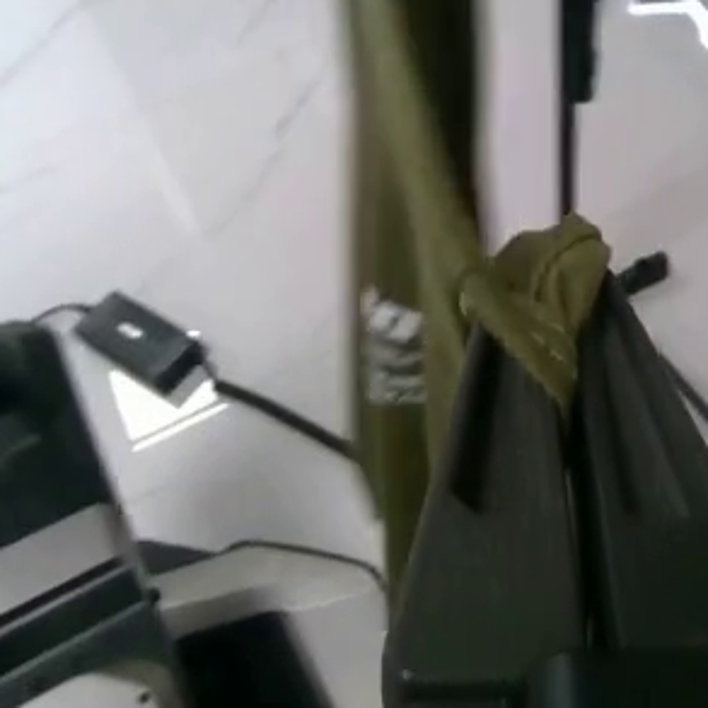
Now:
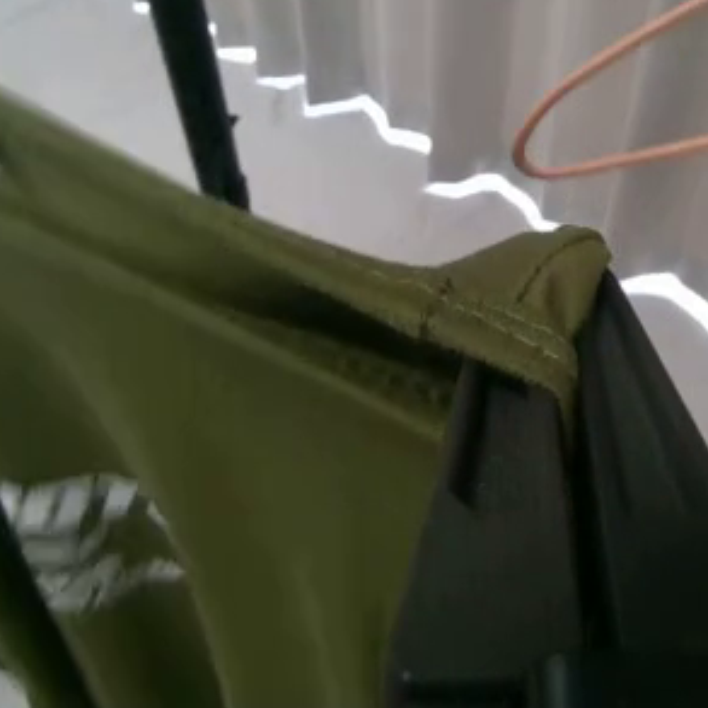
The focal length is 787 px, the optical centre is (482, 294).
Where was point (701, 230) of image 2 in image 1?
out of view
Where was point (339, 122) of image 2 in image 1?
[663, 24]
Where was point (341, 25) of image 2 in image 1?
out of view
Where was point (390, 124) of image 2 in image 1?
out of view
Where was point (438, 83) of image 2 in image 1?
out of view
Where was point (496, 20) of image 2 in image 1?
out of view
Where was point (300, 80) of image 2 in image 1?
out of view
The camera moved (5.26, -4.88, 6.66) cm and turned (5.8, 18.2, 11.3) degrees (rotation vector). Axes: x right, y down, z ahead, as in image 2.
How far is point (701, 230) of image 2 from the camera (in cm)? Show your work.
Same point in image 1: out of view, so can't triangulate
Depth ≈ 133.3 cm
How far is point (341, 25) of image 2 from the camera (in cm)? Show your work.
Same point in image 1: out of view, so can't triangulate
Depth ≈ 164.0 cm
